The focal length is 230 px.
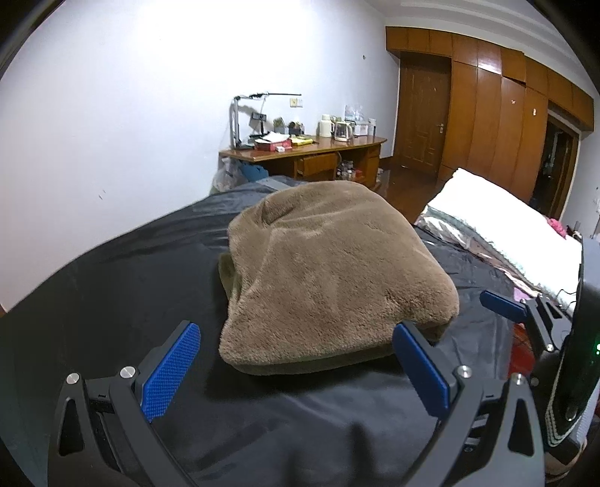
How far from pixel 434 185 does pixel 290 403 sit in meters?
3.14

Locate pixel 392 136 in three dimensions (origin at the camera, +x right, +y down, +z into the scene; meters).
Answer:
(1.483, -1.834, 3.086)

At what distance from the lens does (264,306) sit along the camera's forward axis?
171 mm

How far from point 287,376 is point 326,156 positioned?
1.59m

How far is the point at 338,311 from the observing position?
0.547ft

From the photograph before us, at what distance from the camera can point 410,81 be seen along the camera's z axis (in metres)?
2.33

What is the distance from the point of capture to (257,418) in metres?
0.15

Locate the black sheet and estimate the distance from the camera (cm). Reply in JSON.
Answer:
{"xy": [124, 285], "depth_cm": 26.2}

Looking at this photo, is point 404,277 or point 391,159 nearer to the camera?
point 404,277

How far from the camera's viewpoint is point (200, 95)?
1.14 m

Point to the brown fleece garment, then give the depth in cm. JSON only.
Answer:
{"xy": [330, 285], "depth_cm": 18.5}

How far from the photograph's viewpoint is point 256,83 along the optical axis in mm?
1370

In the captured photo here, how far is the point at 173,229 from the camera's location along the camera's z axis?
38.2 cm

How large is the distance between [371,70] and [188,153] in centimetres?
256.0

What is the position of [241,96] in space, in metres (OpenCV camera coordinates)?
(-0.403, -1.096, 1.305)

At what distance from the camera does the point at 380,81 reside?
241.0 centimetres

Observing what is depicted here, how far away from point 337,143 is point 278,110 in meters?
0.57

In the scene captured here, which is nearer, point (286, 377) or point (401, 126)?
point (286, 377)
